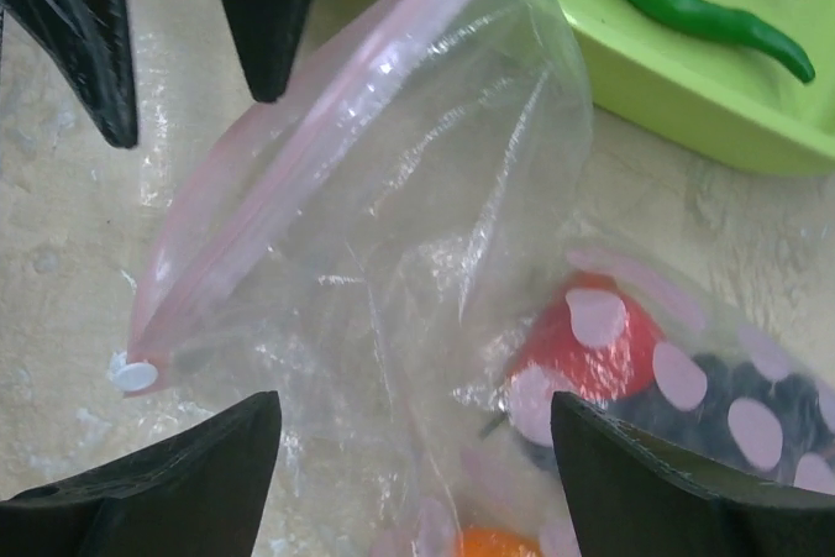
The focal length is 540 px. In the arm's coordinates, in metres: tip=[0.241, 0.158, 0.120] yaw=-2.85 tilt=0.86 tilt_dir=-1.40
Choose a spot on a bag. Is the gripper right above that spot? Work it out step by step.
Bag: at (372, 245)
Spot straight below the gripper: (382, 369)
Gap right in the image ≈ -0.006 m
Gap up in the image ≈ 0.060 m
Image right, in the arm's axes = (cos(yaw), sin(yaw)) = (cos(-2.85), sin(-2.85)) = (-0.958, -0.287)
Image up, in the arm's axes = (-sin(yaw), cos(yaw)) = (0.287, -0.958)
Move = gap right × image right + gap up × image up = -0.006 × (-0.958, -0.287) + 0.060 × (0.287, -0.958) = (0.023, -0.056) m
Goal = tip + move = (0.241, 0.158) + (0.023, -0.056) = (0.264, 0.102) m
Distance to move = √(0.023² + (-0.056)²) = 0.061 m
Lined up (within 0.02 m)? 0.061 ≥ 0.02, so no
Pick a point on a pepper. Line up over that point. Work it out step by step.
Pepper: at (713, 22)
Spot straight below the gripper: (382, 369)
Gap right in the image ≈ 0.179 m
Gap up in the image ≈ 0.184 m
Image right, in the arm's axes = (cos(yaw), sin(yaw)) = (cos(-2.85), sin(-2.85)) = (-0.958, -0.287)
Image up, in the arm's axes = (-sin(yaw), cos(yaw)) = (0.287, -0.958)
Move = gap right × image right + gap up × image up = 0.179 × (-0.958, -0.287) + 0.184 × (0.287, -0.958) = (-0.119, -0.228) m
Goal = tip + move = (0.241, 0.158) + (-0.119, -0.228) = (0.122, -0.070) m
Distance to move = √((-0.119)² + (-0.228)²) = 0.257 m
Lined up before the move (within 0.02 m)? 0.257 ≥ 0.02, so no
